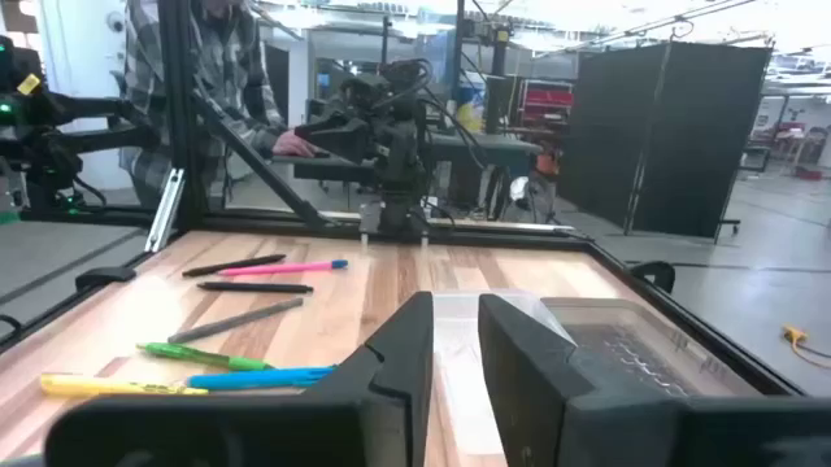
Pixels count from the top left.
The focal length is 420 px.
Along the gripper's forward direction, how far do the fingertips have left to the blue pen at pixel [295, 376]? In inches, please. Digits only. 8.2
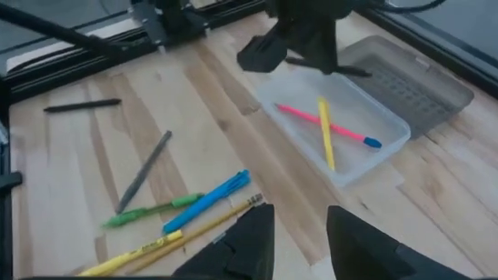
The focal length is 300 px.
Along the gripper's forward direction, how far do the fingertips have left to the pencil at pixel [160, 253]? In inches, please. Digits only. 8.1
